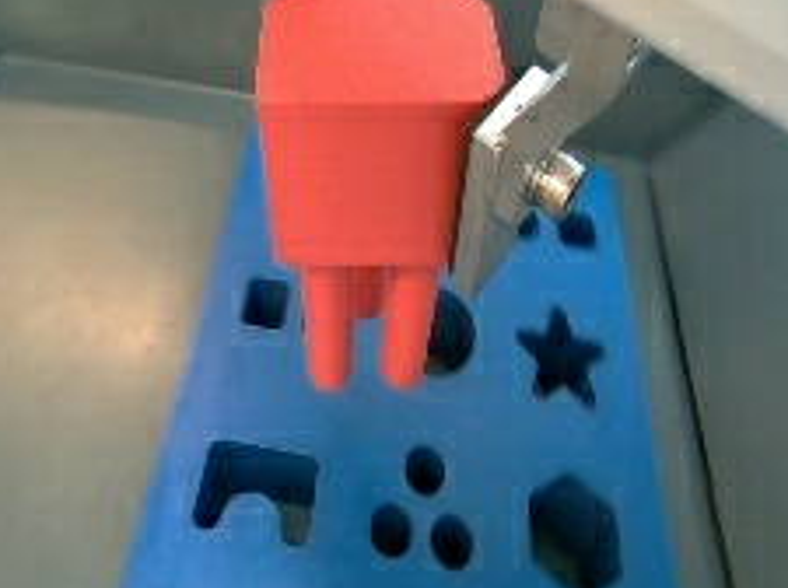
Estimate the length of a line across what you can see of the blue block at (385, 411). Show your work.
True span ~ 22.7 cm
Edges: (186, 378), (653, 456)
Span in the image = sqrt((653 - 186)**2 + (456 - 378)**2) = 473 px
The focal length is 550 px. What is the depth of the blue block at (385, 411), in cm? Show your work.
Depth = focal length * true span / span in the image = 550 * 22.7 / 473 = 26.4 cm
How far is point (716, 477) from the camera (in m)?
0.302
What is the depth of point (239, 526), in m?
0.236
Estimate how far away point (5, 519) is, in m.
0.282
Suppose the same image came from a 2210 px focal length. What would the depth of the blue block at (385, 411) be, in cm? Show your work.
Depth = focal length * true span / span in the image = 2210 * 22.7 / 473 = 106.1 cm
